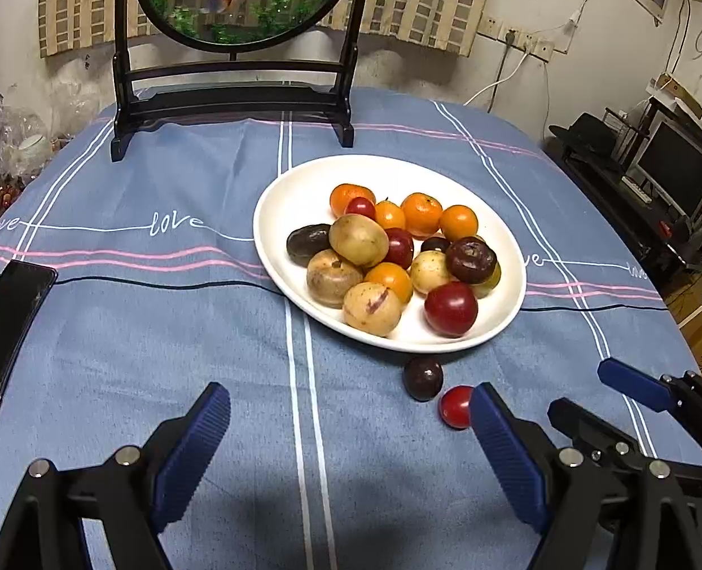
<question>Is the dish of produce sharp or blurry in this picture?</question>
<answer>Fairly sharp, with slight softness.</answer>
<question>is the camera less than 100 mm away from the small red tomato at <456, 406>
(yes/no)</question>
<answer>No.</answer>
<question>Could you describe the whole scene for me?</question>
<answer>A white dish full of round produce in orange, red, tan and dark purple sits on a table with a blue striped cloth, and two more small round items lie just outside it. A round decorative piece in a black stand is at the back, and a monitor and keyboard are off to the right. Black gripper fingers with blue pads reach in from the bottom and right edges.</answer>
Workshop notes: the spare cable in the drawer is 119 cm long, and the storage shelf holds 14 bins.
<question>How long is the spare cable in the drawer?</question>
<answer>The spare cable is 119 cm long.</answer>
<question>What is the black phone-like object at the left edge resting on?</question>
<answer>It is lying on the blue cloth that covers the table.</answer>
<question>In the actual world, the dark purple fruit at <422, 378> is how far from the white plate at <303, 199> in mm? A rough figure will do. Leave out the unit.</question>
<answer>211</answer>
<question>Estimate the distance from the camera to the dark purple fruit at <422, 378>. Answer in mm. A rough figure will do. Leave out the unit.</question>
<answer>224</answer>
